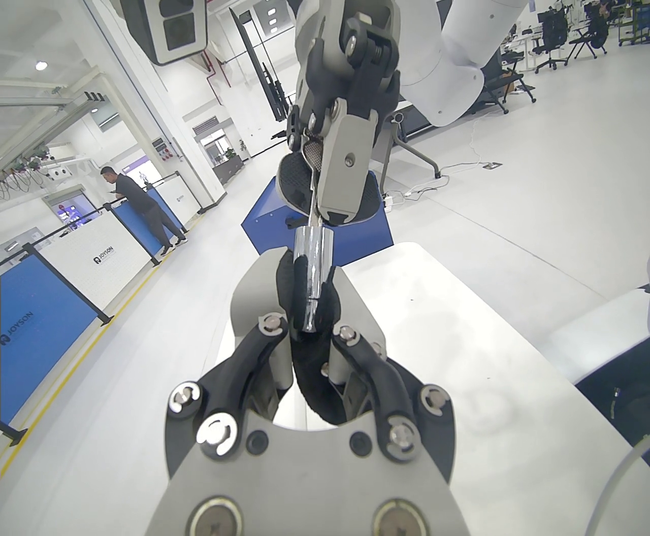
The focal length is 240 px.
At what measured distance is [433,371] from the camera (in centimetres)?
37.6

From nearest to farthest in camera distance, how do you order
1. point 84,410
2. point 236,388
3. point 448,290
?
1. point 236,388
2. point 448,290
3. point 84,410

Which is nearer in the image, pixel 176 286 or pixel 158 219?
pixel 176 286

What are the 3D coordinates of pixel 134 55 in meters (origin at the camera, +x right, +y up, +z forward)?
(-3.081, 3.783, 3.866)

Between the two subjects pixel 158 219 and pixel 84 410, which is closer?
pixel 84 410

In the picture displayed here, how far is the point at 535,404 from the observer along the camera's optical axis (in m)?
0.285

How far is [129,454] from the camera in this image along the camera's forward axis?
1.215 meters

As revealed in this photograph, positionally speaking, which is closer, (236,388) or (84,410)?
(236,388)

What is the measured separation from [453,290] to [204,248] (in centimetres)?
376.6

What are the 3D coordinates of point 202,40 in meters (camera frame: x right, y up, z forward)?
(-0.063, 0.135, 0.132)

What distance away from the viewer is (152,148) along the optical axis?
15.828 feet

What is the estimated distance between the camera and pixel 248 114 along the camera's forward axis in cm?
620.1

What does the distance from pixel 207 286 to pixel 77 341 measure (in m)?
1.754

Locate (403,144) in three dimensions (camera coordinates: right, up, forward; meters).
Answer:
(0.871, 1.197, 2.239)

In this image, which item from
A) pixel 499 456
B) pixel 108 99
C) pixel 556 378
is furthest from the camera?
pixel 108 99

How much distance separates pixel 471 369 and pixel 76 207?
20.792 ft

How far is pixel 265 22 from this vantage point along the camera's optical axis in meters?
4.717

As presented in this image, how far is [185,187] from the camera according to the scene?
551.6cm

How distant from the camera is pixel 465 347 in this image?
0.385m

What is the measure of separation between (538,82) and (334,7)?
19.666 feet

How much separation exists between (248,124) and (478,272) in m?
6.849

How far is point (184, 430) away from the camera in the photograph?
0.207 feet

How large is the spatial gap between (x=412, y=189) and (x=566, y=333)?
212.3 cm
